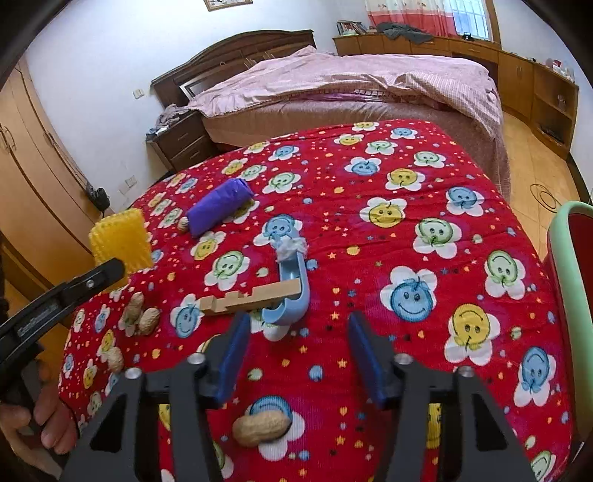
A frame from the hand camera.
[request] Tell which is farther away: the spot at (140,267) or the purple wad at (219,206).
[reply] It's the purple wad at (219,206).
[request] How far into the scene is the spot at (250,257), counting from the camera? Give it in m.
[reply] Roughly 0.177 meters.
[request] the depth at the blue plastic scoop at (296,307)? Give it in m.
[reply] 0.123 meters, roughly.
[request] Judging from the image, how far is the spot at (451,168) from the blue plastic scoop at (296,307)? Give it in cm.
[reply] About 20.1 centimeters apart.
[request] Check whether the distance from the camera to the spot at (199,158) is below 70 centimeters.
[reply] nope
